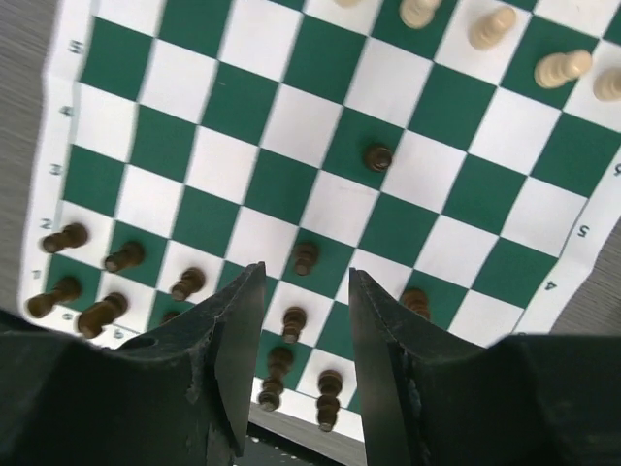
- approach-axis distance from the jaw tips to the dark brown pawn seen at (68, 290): 2 in
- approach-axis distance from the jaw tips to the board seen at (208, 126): 4 in
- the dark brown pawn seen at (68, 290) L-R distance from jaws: left by 6 in
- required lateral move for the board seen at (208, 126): left
